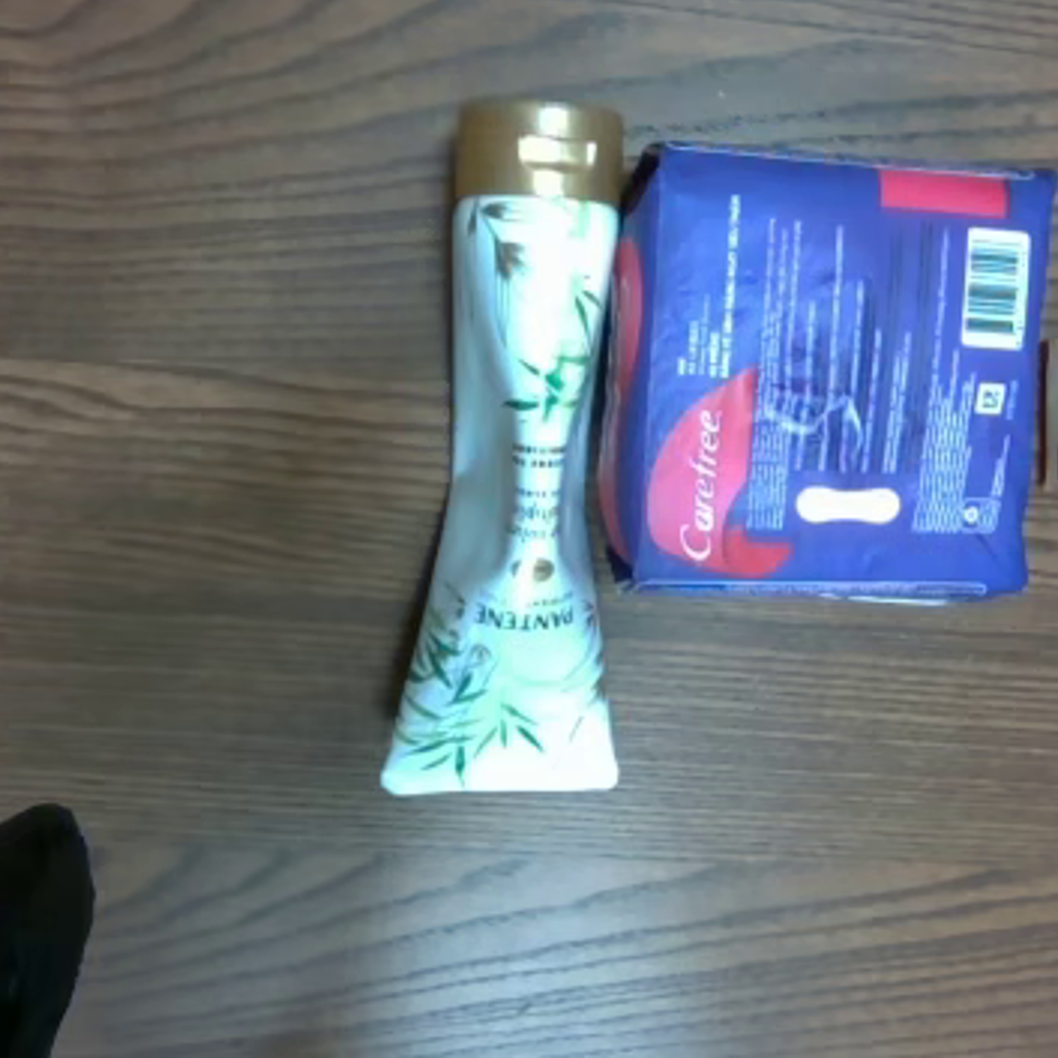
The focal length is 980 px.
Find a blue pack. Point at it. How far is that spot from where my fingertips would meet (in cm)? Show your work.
Where the fingertips would meet: at (577, 866), depth ≈ 9.5 cm
Blue pack: at (819, 394), depth ≈ 26.8 cm
Ahead = object depth - fingertip depth = 26.8 - 9.5 = 17.3 cm
Right of the fingertips ≈ 6.5 cm
Down from the fingertips ≈ -6.9 cm
Distance = √(ahead² + right² + down²) = √(17.3² + 6.5² + (-6.9)²) = 19.7 cm
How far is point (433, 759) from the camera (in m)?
0.308
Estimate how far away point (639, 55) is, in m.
0.304
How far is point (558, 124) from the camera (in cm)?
26.3
